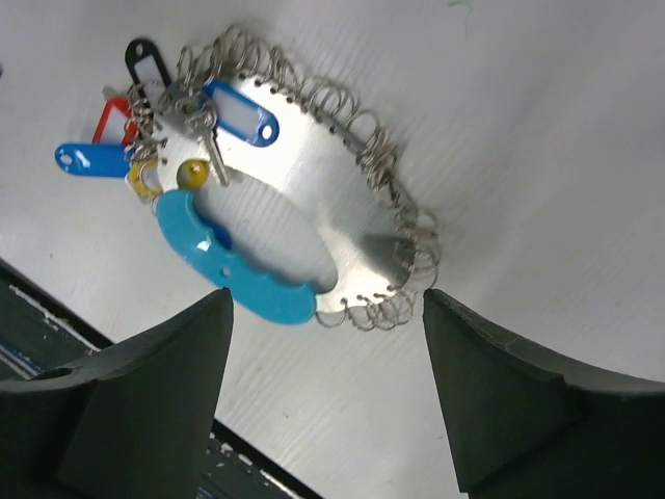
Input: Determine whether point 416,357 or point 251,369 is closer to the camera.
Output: point 416,357
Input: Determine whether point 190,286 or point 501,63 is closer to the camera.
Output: point 501,63
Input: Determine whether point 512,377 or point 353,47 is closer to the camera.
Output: point 512,377
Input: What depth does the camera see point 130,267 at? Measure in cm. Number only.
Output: 28.1
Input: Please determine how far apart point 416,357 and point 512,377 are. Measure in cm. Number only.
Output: 17.2
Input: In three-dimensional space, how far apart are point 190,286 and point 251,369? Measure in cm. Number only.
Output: 7.1
